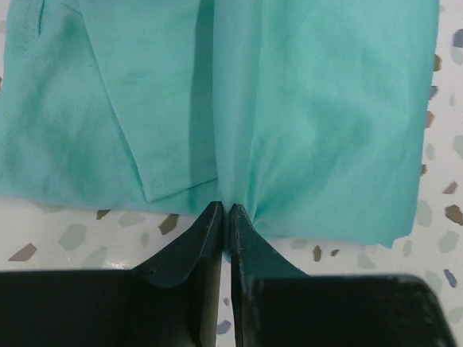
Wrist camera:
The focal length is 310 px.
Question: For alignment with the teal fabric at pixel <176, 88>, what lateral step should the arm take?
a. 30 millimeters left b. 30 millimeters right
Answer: a

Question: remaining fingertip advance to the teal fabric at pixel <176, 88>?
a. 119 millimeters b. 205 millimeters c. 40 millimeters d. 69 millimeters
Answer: d

